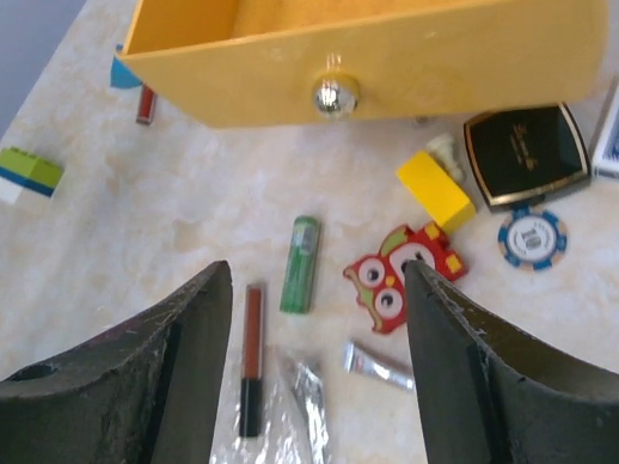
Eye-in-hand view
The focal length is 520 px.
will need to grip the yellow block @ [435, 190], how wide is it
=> 2.4 centimetres
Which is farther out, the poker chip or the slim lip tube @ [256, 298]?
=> the slim lip tube
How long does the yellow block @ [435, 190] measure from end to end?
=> 5.4 centimetres
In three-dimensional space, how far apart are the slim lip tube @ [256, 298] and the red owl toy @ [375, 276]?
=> 9.6 centimetres
